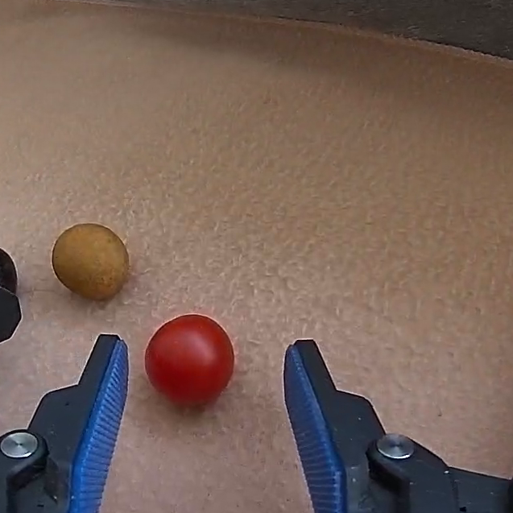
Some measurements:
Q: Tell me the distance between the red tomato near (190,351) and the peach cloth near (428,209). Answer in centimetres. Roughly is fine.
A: 9 centimetres
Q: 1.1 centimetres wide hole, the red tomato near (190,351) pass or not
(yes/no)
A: No
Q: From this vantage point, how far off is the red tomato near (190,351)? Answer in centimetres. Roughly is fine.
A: 13 centimetres
